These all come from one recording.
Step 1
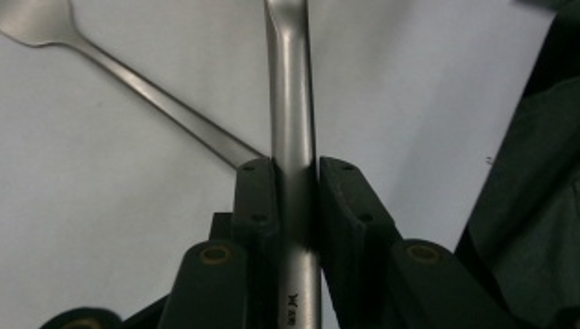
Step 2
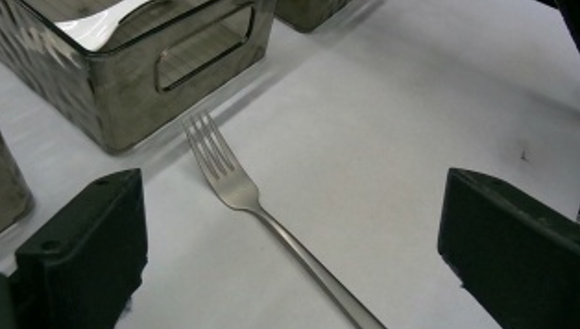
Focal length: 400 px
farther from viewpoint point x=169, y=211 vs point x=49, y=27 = point x=169, y=211
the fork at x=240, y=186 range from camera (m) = 0.239
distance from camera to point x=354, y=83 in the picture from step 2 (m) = 0.320
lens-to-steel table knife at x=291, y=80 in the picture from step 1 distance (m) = 0.089
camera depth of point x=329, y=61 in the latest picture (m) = 0.331
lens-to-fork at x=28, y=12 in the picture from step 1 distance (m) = 0.128
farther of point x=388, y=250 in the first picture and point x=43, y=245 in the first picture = point x=43, y=245 in the first picture
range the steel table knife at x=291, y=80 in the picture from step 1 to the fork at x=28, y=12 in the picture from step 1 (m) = 0.102
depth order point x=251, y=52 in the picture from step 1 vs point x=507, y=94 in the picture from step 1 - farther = point x=507, y=94 in the picture from step 1
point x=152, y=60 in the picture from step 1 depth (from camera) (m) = 0.138
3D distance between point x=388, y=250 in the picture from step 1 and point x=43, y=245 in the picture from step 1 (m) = 0.115
